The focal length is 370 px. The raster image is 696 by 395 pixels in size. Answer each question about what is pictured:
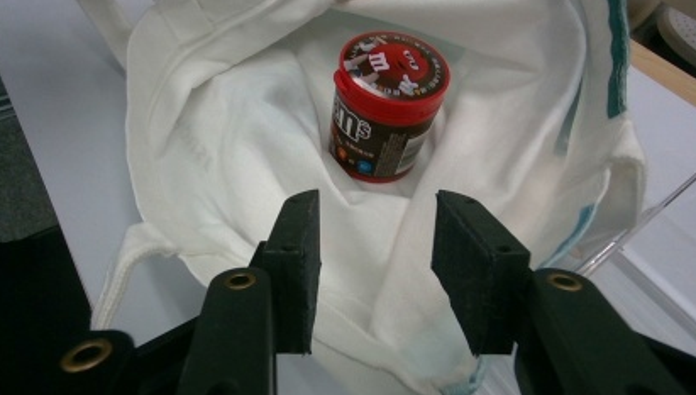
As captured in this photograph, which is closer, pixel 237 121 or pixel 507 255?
pixel 507 255

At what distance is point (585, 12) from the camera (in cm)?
19.2

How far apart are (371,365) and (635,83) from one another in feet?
1.242

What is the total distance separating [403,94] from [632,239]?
19.7cm

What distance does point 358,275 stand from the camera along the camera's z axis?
0.185 m

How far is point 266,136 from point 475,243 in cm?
14.5

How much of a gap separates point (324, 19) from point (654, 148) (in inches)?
11.58

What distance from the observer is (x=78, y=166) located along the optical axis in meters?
0.232

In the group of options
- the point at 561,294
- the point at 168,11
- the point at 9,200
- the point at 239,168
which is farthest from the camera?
the point at 9,200

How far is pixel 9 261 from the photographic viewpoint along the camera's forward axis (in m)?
0.310

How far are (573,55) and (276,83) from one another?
171mm

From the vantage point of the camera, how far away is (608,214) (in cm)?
15.4

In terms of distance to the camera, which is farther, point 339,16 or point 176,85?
point 339,16

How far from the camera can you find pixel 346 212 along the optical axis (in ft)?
0.595

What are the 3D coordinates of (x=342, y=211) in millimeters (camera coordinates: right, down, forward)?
(-3, 7, 182)

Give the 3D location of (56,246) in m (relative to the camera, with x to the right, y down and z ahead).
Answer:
(-0.267, 0.045, 0.334)

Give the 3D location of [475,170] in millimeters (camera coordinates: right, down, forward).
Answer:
(68, -15, 198)

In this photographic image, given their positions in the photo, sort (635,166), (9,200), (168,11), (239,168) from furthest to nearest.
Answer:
(9,200) → (168,11) → (239,168) → (635,166)

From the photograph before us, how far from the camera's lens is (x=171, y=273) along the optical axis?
205 millimetres

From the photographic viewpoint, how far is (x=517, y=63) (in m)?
0.230

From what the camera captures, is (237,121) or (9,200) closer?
(237,121)

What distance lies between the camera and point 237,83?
0.783ft

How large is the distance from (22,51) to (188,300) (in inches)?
9.65
